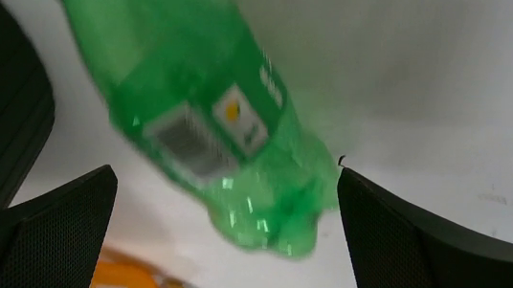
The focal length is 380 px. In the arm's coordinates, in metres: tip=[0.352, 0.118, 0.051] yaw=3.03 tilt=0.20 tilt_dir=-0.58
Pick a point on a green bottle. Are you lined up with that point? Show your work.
Green bottle: at (187, 82)
Spot straight below the gripper: (225, 173)
Gap right in the picture ≈ -0.010 m
Gap up in the picture ≈ 0.049 m
Picture right, in the arm's axes = (cos(yaw), sin(yaw)) = (cos(3.03), sin(3.03)) = (-0.994, 0.111)
Picture up, in the arm's axes = (-sin(yaw), cos(yaw)) = (-0.111, -0.994)
Move = gap right * picture right + gap up * picture up = -0.010 * (-0.994, 0.111) + 0.049 * (-0.111, -0.994) = (0.005, -0.050) m
New position = tip + move = (0.352, 0.118) + (0.005, -0.050) = (0.357, 0.068) m
Distance to move = sqrt(0.005^2 + (-0.050)^2) = 0.050 m
Lined up (within 0.02 m)? 0.050 >= 0.02, so no
